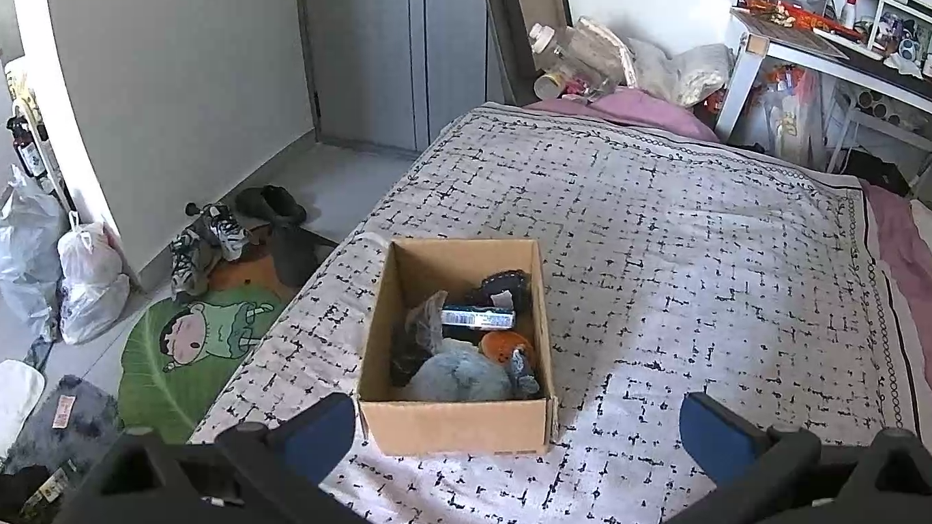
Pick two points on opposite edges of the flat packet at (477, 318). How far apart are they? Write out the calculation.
Real size: about 7.5 cm
Edge pixels: (440, 317), (515, 319)
Size in pixels = sqrt((515 - 440)^2 + (319 - 317)^2) = 75 px
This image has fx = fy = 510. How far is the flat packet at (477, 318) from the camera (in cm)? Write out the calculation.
Depth = focal length * real size / size in pixels = 510 * 7.5 / 75 = 51.0 cm
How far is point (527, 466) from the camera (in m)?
0.44
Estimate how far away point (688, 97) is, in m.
1.04
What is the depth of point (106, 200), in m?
1.01
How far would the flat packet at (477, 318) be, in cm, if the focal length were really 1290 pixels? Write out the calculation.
Depth = focal length * real size / size in pixels = 1290 * 7.5 / 75 = 129.0 cm
